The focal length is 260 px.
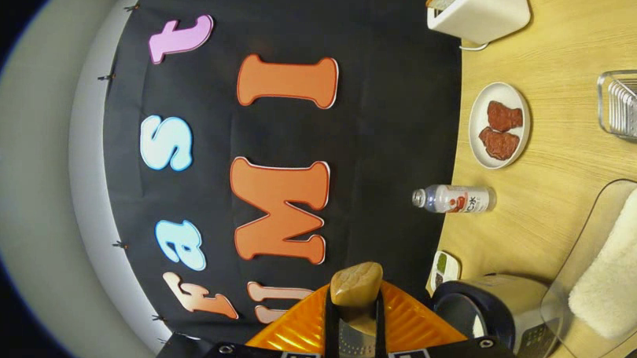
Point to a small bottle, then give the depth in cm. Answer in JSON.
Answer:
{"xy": [451, 200], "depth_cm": 45.8}

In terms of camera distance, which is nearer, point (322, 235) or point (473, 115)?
point (473, 115)

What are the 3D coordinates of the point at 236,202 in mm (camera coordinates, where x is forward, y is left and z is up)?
(760, 259, -83)

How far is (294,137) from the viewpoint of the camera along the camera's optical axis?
704mm

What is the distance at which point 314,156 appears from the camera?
0.714 m

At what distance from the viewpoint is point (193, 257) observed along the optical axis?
831 mm

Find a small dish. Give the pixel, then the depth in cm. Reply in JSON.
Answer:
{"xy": [445, 267], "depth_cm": 66.4}

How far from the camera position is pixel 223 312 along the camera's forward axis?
0.901 metres

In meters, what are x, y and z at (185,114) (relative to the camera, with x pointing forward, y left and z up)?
(0.702, 0.434, 0.227)

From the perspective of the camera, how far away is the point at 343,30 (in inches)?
24.14

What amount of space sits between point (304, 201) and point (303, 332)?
0.658 metres

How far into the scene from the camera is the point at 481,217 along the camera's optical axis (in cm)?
51.7

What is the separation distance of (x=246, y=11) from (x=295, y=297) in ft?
3.729

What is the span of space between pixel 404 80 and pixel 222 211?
0.719 meters

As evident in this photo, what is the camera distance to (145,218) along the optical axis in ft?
2.653

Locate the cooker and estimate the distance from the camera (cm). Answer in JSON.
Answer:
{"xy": [498, 312], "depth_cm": 20.3}

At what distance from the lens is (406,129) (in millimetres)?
678

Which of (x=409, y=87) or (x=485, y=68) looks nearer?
(x=485, y=68)

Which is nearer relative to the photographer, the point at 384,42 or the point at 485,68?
the point at 485,68

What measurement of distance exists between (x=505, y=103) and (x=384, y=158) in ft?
1.249
